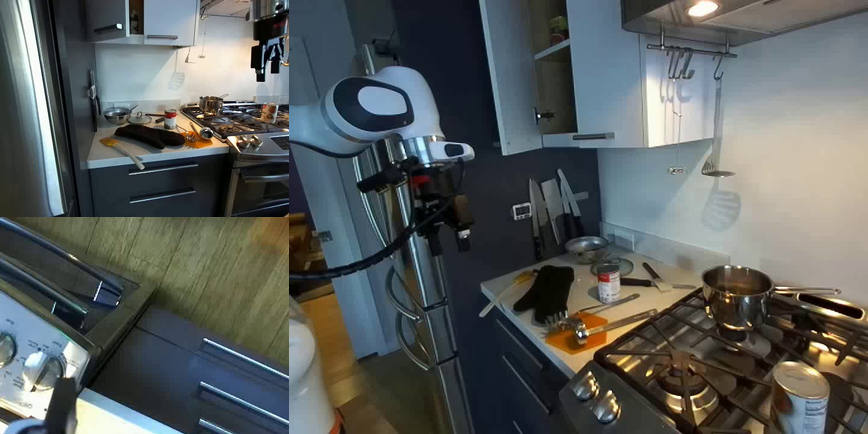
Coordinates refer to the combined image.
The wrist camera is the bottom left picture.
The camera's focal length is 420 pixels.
Operator: The spot at pixel (174,222) is how far from the camera in centimetres? Answer in a sentence.
Robot: Its depth is about 147.8 centimeters.
Operator: Tell me the distance between the camera and the spot at pixel (16,279). Answer in centimetres. Tell me briefly.
Robot: About 69.0 centimeters.
Operator: Farther one, the spot at pixel (242,427) or the spot at pixel (239,229)? Tell me briefly.
Robot: The spot at pixel (239,229), I'd say.
Operator: How far from the camera would you say the spot at pixel (199,410) is in centimetres? Answer in a sentence.
Robot: I'd say 69.8 centimeters.
Operator: What's the z-distance of the spot at pixel (215,260) from the camera in centimetres? Answer in a sentence.
Robot: I'd say 148.1 centimeters.
Operator: Please tell me the depth of the spot at pixel (111,289) as seen from the camera. Answer in centimetres. Tell me briefly.
Robot: Approximately 101.6 centimeters.
